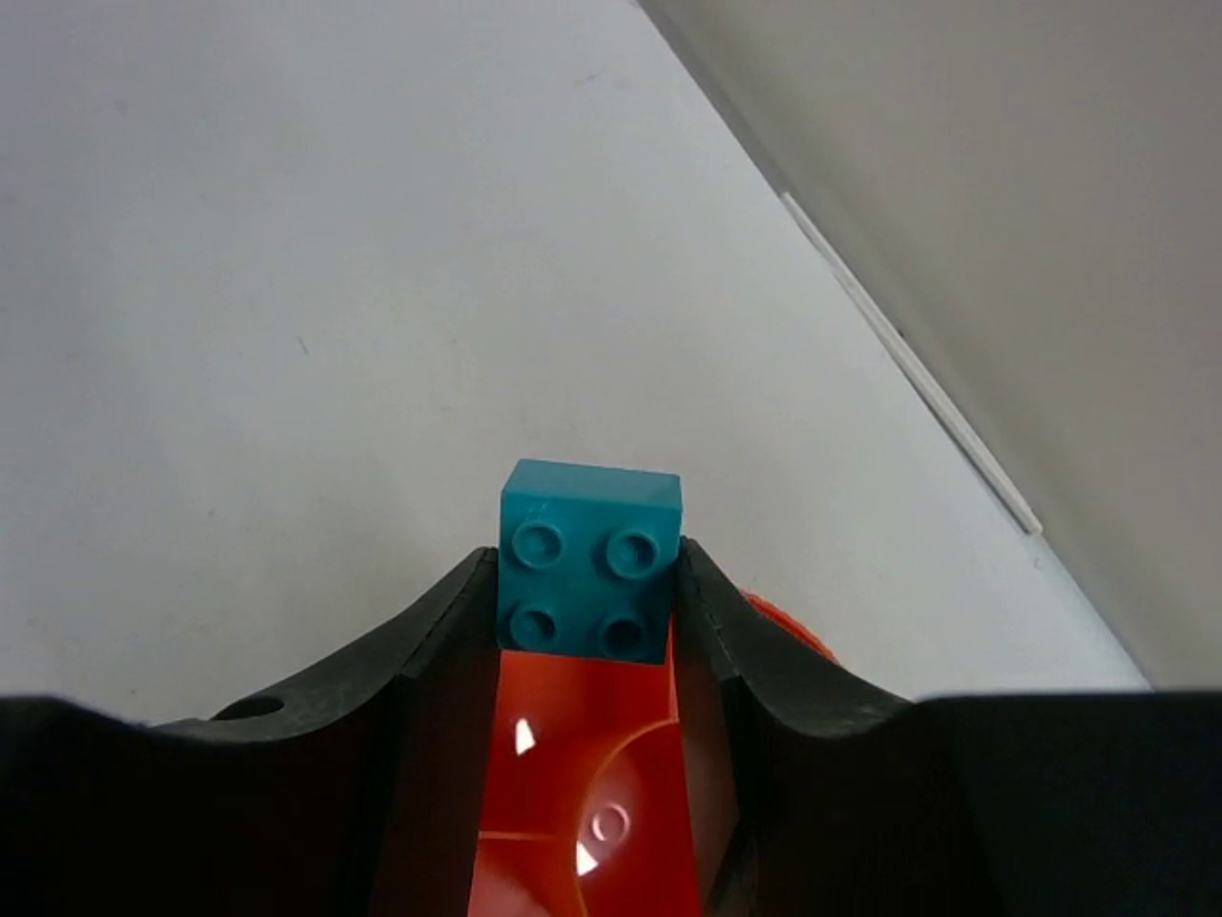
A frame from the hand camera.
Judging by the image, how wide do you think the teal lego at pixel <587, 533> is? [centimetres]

Something like 2.9 centimetres.

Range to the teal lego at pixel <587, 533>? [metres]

Approximately 0.126 metres.

